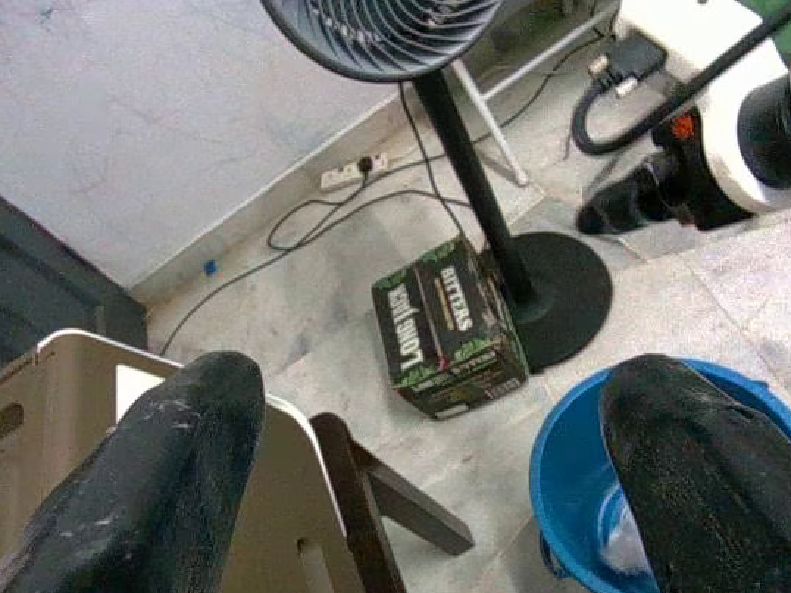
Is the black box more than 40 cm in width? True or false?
false
